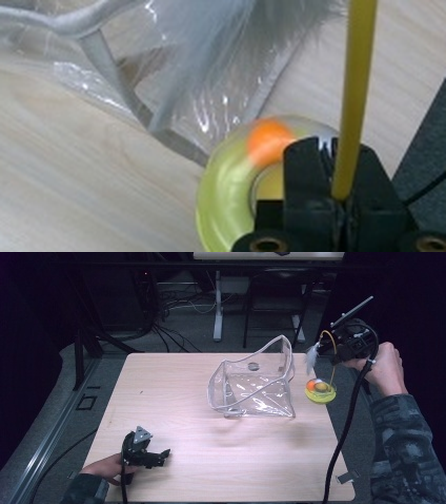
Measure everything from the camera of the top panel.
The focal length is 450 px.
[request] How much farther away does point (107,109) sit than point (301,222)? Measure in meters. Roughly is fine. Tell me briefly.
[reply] Relative to point (301,222), point (107,109) is further back by 0.31 metres.
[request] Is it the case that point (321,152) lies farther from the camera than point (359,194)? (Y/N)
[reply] Y
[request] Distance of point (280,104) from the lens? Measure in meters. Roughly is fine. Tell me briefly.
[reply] Judging by eye, point (280,104) is 0.39 metres from the camera.
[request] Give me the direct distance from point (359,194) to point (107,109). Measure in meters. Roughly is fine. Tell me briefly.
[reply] Going straight from point (359,194) to point (107,109) covers 0.33 metres.
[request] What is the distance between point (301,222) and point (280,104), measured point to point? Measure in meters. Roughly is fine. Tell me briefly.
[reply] Between point (301,222) and point (280,104), the distance is 0.31 metres.
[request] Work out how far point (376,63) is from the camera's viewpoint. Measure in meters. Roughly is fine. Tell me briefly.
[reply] The depth of point (376,63) is 0.39 metres.
